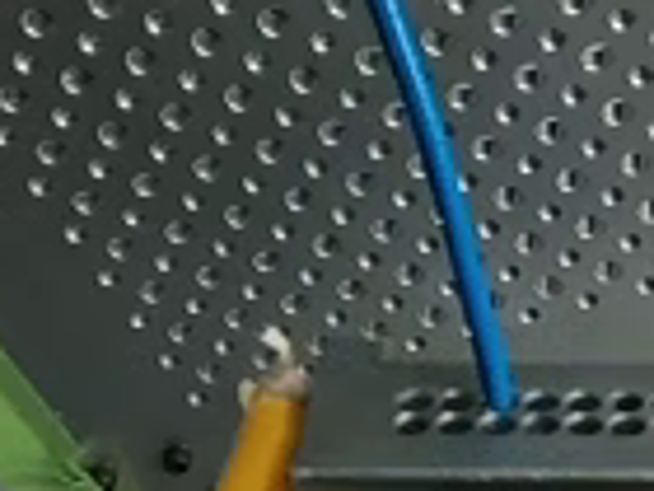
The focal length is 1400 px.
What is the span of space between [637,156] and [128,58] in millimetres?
150

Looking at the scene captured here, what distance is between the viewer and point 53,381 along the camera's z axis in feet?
1.623

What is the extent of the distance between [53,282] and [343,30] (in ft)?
0.449

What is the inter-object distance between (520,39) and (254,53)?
7.5cm

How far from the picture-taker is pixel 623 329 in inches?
18.02

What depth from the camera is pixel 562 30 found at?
38.1cm

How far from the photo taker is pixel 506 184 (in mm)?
420

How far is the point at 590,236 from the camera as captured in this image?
432 mm

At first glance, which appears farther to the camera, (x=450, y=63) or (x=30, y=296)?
(x=30, y=296)

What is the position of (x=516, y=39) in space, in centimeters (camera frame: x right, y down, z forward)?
(5.2, -5.7, 38.5)

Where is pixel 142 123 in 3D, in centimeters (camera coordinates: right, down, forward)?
(-5.2, -3.5, 41.6)

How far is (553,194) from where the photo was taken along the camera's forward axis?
420 mm

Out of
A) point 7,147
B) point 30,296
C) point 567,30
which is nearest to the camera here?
point 567,30

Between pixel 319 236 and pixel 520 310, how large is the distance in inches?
2.79

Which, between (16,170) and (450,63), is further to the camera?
(16,170)

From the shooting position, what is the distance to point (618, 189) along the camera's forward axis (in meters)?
0.422

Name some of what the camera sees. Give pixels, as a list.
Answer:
- blue cable (399, 49)
- connector (544, 432)

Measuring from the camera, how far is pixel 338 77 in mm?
398
